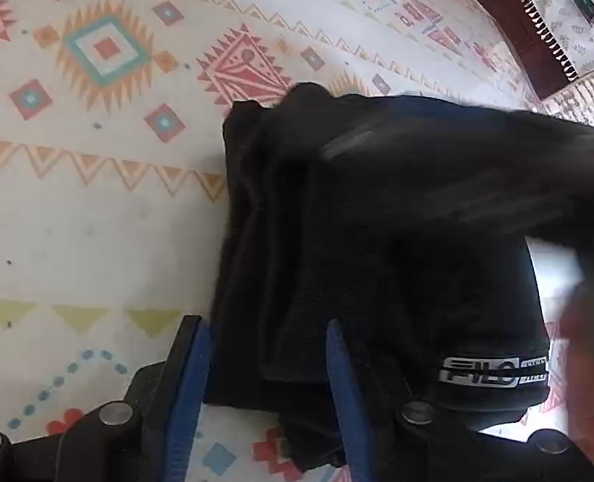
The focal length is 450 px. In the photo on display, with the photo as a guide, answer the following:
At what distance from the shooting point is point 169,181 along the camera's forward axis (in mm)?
207

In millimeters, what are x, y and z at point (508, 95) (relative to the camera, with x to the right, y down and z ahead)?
(304, -201, 556)

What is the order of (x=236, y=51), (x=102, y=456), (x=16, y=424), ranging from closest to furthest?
(x=102, y=456) < (x=16, y=424) < (x=236, y=51)

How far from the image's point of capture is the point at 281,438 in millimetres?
191

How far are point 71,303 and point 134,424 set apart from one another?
107 millimetres

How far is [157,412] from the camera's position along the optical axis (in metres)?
0.078

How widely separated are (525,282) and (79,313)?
22.3 centimetres

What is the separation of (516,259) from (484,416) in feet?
0.282

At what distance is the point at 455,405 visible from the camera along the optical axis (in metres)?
0.193

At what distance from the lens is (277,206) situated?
0.176 metres

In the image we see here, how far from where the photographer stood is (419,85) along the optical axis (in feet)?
1.294

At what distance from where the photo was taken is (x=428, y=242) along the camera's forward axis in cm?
20.1

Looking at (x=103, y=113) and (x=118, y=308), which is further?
(x=103, y=113)

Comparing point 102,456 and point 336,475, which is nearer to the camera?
point 102,456

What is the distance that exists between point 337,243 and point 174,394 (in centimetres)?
10.1

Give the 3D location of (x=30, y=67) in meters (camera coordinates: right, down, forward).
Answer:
(-0.133, -0.086, 0.181)

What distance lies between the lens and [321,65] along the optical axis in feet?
1.032
